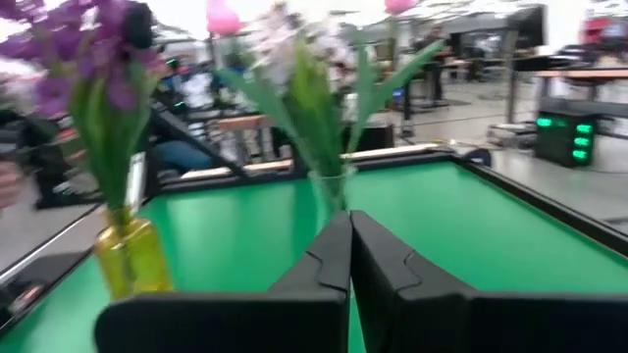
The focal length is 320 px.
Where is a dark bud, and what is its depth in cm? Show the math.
Pixel: (138, 15)
Edges: (122, 25), (151, 25)
Size in pixels = 151 - 122 = 29 px
Real size ≈ 2.6 cm
Depth = focal length × real size / size in pixels = 320 × 2.6 / 29 = 28.7 cm
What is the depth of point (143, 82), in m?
0.329
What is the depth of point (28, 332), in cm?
35.4
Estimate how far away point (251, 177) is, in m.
0.753
